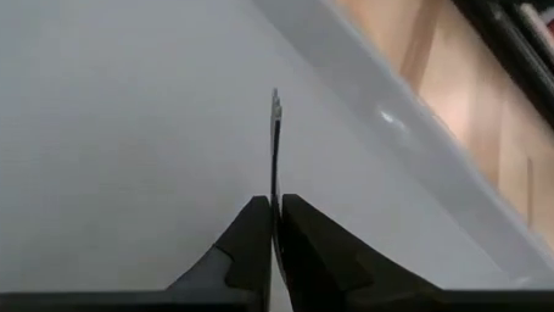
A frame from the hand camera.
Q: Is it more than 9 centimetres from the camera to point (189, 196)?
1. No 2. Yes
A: 2.
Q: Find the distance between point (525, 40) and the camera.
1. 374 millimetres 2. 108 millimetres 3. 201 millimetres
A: 1.
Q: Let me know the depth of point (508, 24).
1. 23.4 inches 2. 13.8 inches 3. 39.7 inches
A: 2.
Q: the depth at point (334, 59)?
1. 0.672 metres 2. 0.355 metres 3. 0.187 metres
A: 3.
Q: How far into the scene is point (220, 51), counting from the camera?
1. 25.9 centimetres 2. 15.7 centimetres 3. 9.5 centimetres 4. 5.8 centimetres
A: 2.
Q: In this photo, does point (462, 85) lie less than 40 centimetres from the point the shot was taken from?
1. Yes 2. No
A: 1.
